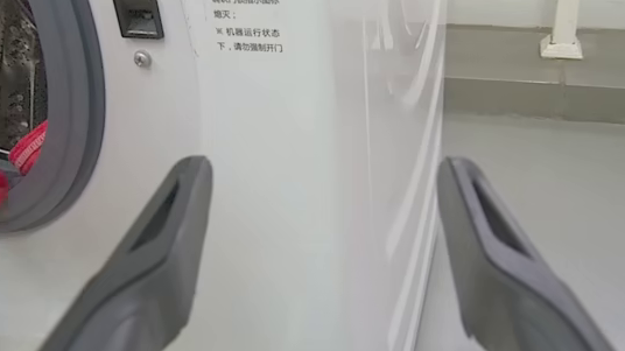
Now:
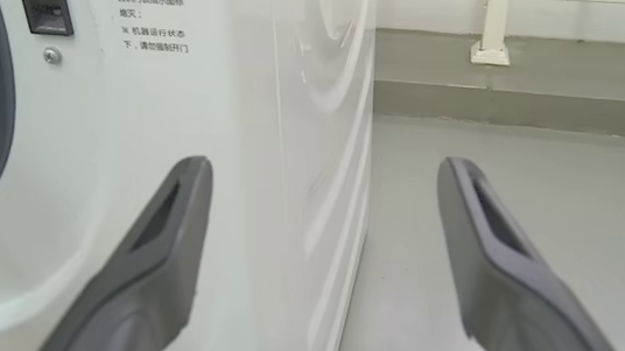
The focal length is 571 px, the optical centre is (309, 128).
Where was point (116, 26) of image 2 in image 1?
[209, 27]
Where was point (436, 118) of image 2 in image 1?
[505, 115]
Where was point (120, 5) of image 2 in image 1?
[215, 6]
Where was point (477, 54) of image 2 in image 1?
[547, 48]
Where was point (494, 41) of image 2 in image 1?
[566, 34]
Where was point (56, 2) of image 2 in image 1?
[147, 6]
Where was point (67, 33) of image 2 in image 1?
[157, 36]
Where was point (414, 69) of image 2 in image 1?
[482, 65]
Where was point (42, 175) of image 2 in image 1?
[130, 178]
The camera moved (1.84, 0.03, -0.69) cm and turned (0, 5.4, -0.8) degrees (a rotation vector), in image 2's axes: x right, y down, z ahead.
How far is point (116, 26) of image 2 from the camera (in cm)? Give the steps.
In image 1: (209, 27)
Lens distortion: small
Without the rotation = (209, 27) rotated by (0, -5.4, 0.8) degrees = (154, 23)
Disparity in x = 154 - 116 = 38 px
Pixels from centre = 154 - 309 = -155 px
Depth = (focal length * move right - pixels from centre * move ahead) / disparity = (571 * 1.84 - (-155) * (-0.69)) / 38 = (1050.64 - 106.95) / 38 = 943.69 / 38 = 24.8 cm
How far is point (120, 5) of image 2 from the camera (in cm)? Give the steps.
In image 1: (215, 6)
Lens distortion: small
Without the rotation = (215, 6) rotated by (0, -5.4, 0.8) degrees = (160, 2)
Disparity in x = 160 - 120 = 40 px
Pixels from centre = 160 - 309 = -149 px
Depth = (focal length * move right - pixels from centre * move ahead) / disparity = (571 * 1.84 - (-149) * (-0.69)) / 40 = (1050.64 - 102.81) / 40 = 947.83 / 40 = 23.7 cm
